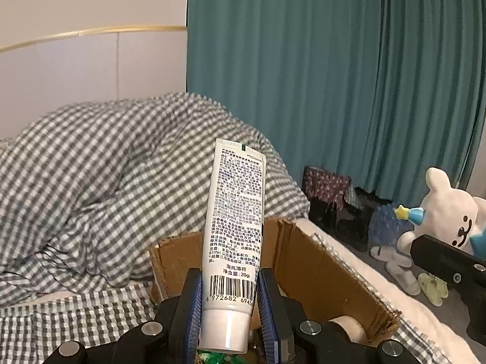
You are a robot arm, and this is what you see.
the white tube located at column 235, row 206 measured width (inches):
1
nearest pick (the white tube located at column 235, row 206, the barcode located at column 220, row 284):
barcode
